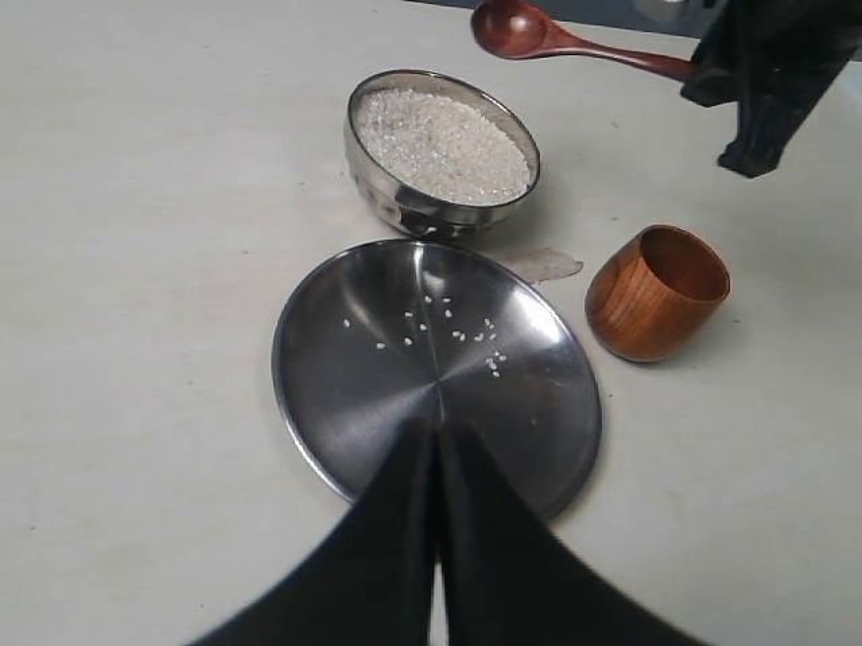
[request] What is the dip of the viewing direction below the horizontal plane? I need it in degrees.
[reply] 49
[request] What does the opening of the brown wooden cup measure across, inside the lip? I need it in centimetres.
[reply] 6.2
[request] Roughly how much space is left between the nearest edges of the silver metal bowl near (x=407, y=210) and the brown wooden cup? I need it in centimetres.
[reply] 7.2
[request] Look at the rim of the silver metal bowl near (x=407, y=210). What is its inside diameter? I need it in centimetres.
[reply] 13.5
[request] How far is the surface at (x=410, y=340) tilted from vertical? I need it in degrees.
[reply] 87
